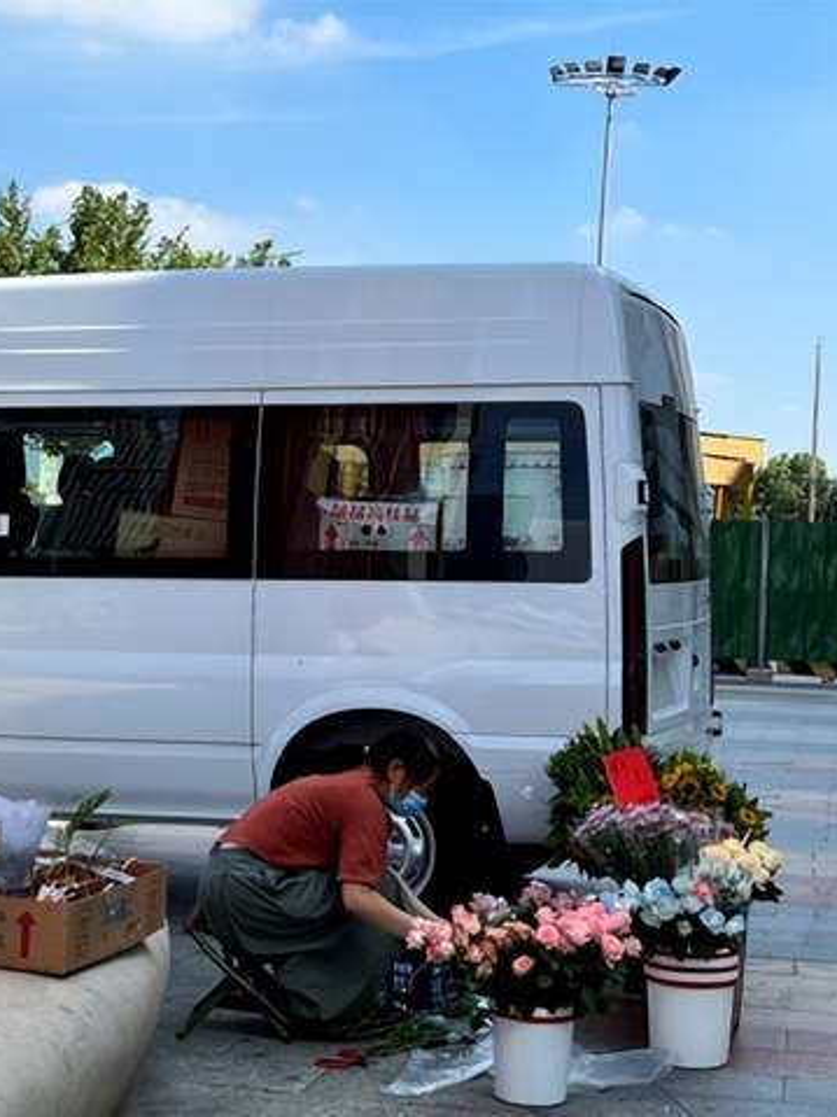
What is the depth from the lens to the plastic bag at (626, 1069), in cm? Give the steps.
Opposite edges: (570, 1072), (670, 1068)
Physical size parallel to the image plane ≈ 32.6 cm
Size in pixels = √((670 - 570)² + (1072 - 1068)²) = 100 px
Focal length ≈ 1800 px
Depth = focal length · physical size / size in pixels = 1800 · 32.6 / 100 = 586.8 cm
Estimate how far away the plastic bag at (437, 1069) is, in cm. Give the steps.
Opposite edges: (382, 1087), (492, 1065)
Physical size parallel to the image plane ≈ 36.4 cm
Size in pixels = √((492 - 382)² + (1087 - 1065)²) = 112 px
Depth = focal length · physical size / size in pixels = 1800 · 36.4 / 112 = 585.0 cm
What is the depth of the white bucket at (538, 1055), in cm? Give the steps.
Opposite edges: (536, 1019), (535, 1108)
Physical size parallel to the image plane ≈ 26.7 cm
Size in pixels = √((536 - 535)² + (1108 - 1019)²) = 89 px
Depth = focal length · physical size / size in pixels = 1800 · 26.7 / 89 = 540.0 cm
